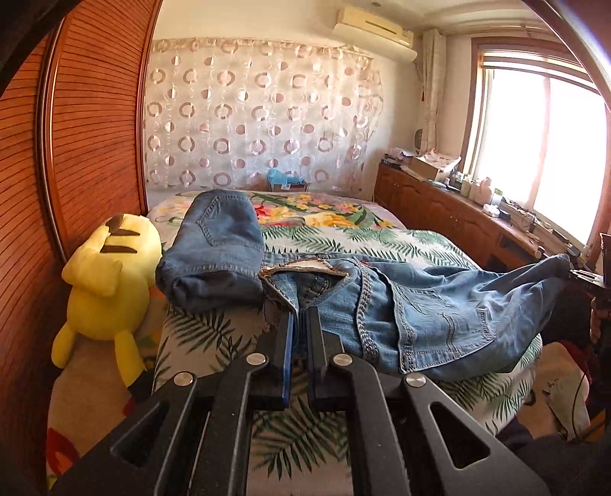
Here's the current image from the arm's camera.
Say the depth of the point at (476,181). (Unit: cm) Approximately 143.8 centimeters
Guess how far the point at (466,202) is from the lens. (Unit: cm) Approximately 130.2 centimeters
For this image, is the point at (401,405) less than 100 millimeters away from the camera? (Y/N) Y
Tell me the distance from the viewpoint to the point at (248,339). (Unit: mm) Approximately 256 millimeters
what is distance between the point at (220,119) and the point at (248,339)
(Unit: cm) Approximately 190.0 centimeters
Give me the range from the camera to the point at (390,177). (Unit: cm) Approximately 202.0 centimeters
